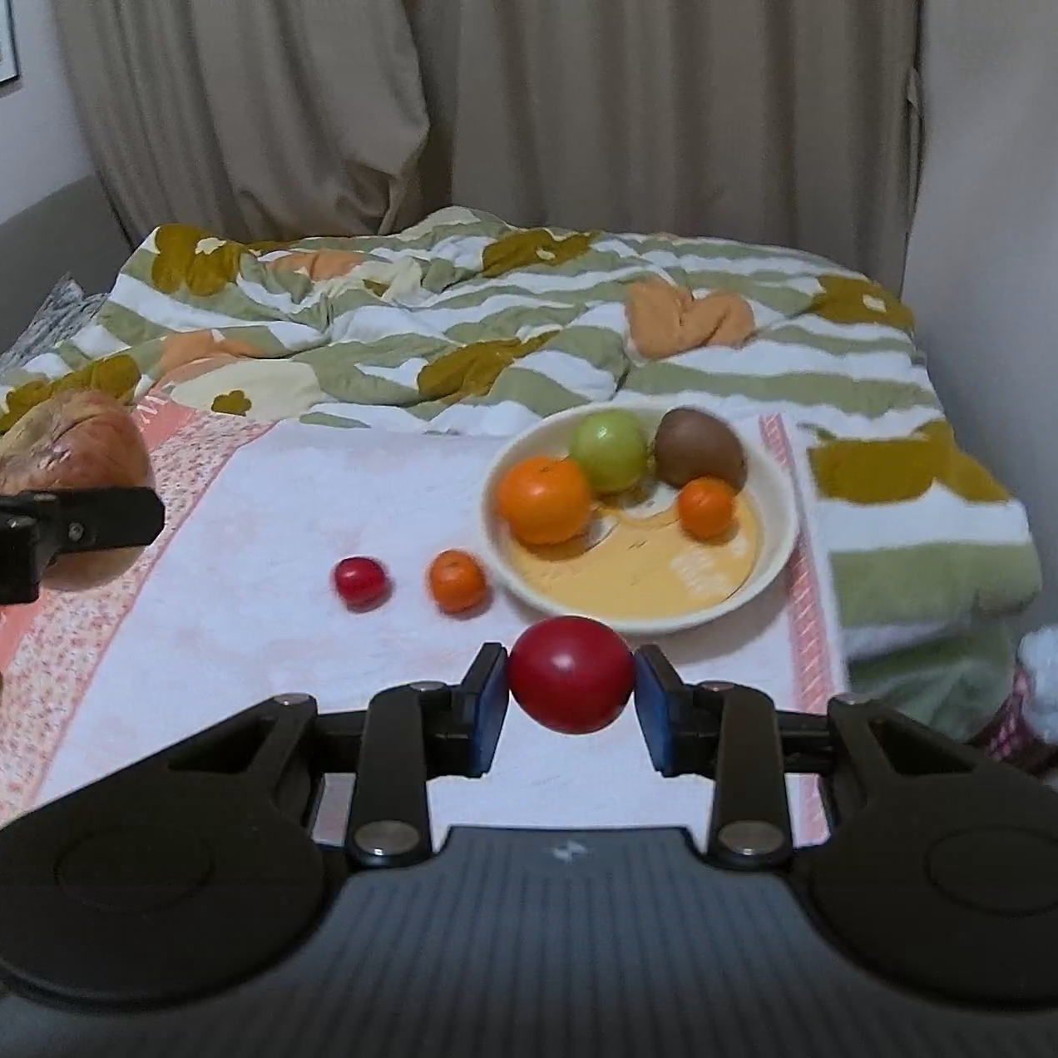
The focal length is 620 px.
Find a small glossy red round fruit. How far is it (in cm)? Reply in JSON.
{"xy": [358, 575], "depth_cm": 36.1}
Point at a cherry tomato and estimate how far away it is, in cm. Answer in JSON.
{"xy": [571, 669], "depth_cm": 13.4}
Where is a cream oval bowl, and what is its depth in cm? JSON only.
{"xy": [769, 490], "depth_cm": 39.6}
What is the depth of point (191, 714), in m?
0.312
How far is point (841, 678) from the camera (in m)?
0.305
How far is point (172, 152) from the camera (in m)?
1.220
